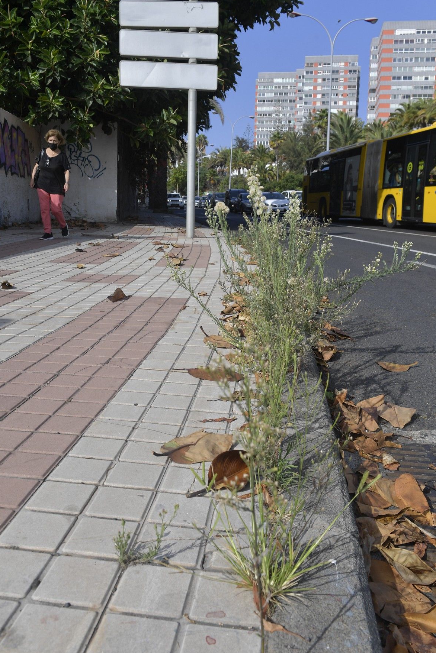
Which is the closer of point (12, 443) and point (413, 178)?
point (12, 443)

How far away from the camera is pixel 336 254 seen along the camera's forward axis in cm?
1193

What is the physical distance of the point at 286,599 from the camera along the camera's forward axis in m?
1.71

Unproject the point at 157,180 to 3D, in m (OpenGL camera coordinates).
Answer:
(-2.65, 6.36, -27.37)

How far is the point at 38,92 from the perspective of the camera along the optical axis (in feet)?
46.4

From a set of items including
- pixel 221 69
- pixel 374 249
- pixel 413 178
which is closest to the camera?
pixel 374 249

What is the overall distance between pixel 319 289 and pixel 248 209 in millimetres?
33107

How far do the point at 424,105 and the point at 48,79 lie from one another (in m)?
51.9

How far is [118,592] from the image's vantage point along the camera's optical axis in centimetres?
174

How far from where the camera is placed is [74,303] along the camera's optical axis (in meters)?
5.94

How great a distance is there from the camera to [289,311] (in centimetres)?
353

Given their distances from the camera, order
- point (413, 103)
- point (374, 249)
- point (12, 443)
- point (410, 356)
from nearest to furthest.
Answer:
point (12, 443), point (410, 356), point (374, 249), point (413, 103)

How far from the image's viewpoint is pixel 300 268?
4.38 metres

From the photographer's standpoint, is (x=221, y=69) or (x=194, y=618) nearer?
(x=194, y=618)

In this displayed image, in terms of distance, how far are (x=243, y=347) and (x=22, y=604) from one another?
54.5 inches

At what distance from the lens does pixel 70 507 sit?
2.20m

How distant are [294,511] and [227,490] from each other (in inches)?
21.1

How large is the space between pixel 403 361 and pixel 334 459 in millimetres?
2378

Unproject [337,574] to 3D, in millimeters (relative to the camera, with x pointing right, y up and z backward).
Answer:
(346, -718, -1824)

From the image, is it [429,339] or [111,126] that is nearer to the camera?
[429,339]

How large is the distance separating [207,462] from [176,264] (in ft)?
20.8

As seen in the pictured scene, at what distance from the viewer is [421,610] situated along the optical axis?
1.91m

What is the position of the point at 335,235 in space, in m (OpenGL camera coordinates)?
(3.23, 2.50, -17.25)
